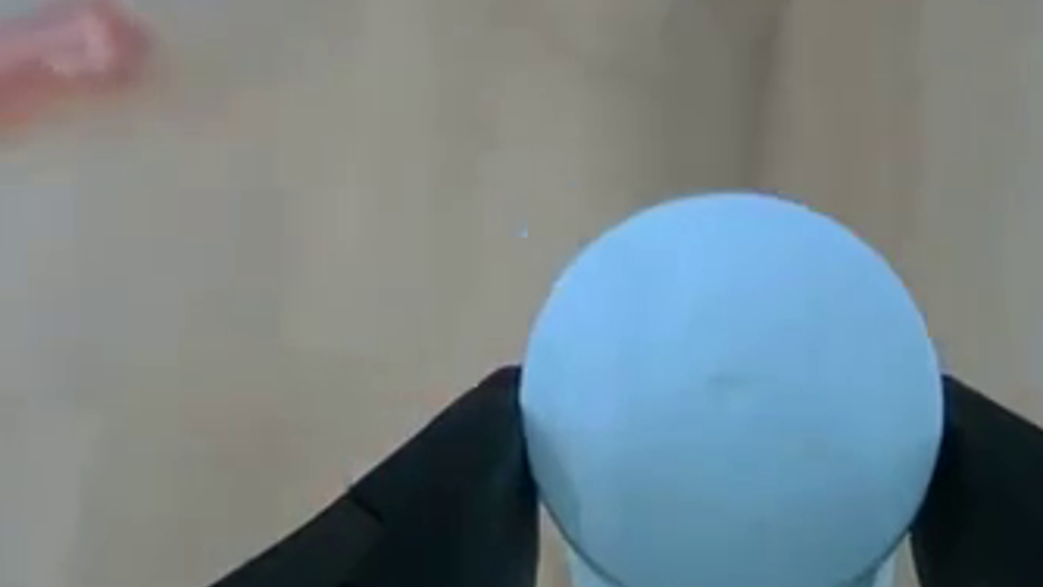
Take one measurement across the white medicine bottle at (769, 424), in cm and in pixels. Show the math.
Physical span ≈ 3.8 cm
Edge pixels: (526, 424), (941, 424)
Apparent span = 941 − 526 = 415 px
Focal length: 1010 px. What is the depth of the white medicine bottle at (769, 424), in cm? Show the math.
Depth = focal length × physical span ÷ apparent span = 1010 × 3.8 ÷ 415 = 9.2 cm
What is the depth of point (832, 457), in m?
0.090
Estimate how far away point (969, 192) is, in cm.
25.7
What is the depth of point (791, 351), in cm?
9.2
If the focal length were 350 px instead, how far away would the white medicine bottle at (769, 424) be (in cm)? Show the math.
Depth = focal length × physical span ÷ apparent span = 350 × 3.8 ÷ 415 = 3.2 cm
